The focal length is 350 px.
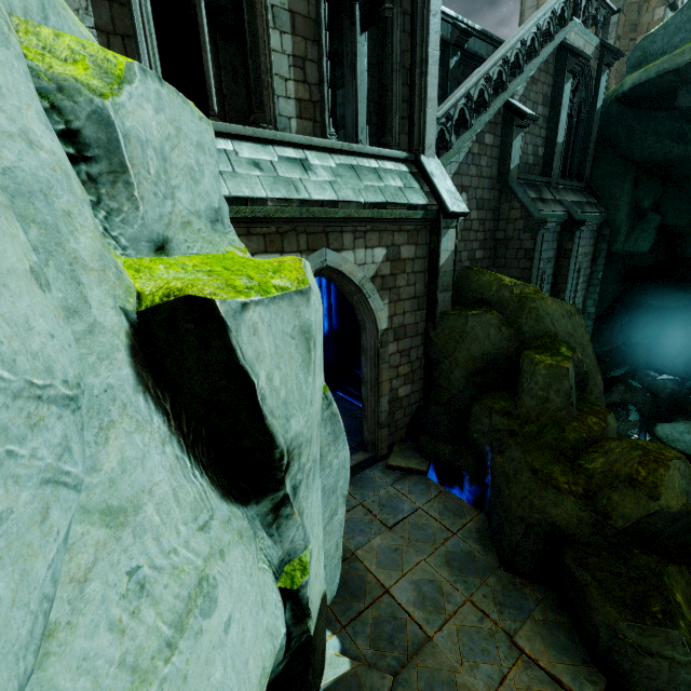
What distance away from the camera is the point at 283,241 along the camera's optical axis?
630 centimetres

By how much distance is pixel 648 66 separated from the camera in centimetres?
1212

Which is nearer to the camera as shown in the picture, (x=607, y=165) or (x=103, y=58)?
(x=103, y=58)

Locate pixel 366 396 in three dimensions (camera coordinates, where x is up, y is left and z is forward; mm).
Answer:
(-1300, -534, 8758)

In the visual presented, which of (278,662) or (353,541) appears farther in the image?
(353,541)

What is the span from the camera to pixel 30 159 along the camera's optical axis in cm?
115

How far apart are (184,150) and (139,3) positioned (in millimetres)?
4852

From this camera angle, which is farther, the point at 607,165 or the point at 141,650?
the point at 607,165

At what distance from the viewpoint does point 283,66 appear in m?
6.32

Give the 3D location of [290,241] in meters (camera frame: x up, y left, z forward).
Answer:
(1.93, 1.01, 6.39)

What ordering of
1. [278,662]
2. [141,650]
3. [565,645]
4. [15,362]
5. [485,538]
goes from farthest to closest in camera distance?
[485,538], [565,645], [278,662], [141,650], [15,362]

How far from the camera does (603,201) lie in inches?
608

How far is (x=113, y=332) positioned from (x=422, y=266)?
8.14m

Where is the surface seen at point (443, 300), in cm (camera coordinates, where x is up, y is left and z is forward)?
(117, -255, 900)

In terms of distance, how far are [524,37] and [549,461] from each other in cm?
1314

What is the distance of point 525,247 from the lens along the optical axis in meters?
11.8

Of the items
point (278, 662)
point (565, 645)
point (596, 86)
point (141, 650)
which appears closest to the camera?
point (141, 650)

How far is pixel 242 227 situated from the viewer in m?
5.78

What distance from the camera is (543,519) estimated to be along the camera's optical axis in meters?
5.71

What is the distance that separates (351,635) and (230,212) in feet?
22.2

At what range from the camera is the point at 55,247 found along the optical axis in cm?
118

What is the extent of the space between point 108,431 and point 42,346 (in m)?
0.42

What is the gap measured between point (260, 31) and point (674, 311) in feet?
85.9
